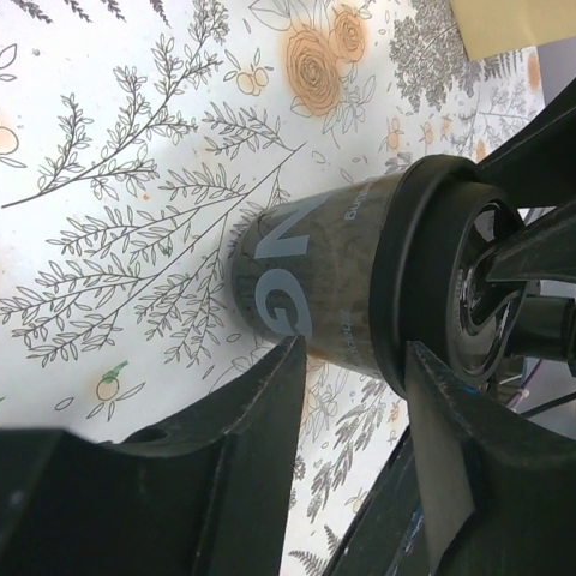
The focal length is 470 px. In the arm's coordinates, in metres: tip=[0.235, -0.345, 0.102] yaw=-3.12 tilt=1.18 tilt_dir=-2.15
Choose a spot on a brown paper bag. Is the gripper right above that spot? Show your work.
Brown paper bag: pixel (496, 27)
Where the gripper would land: (353, 349)
Error right in the image ≈ 0.231 m
Error up in the image ≈ 0.219 m
Image right, in the arm's axes = (cos(yaw), sin(yaw)) = (cos(-3.12), sin(-3.12)) = (-1.000, -0.022)
Image up, in the arm's axes = (-sin(yaw), cos(yaw)) = (0.022, -1.000)
Move = error right × image right + error up × image up = 0.231 × (-1.000, -0.022) + 0.219 × (0.022, -1.000) = (-0.226, -0.224) m
New position = tip + move = (0.235, -0.345) + (-0.226, -0.224) = (0.009, -0.569) m
Distance to move = √((-0.226)² + (-0.224)²) = 0.318 m
Lined up (within 0.02 m)? 0.318 ≥ 0.02, so no
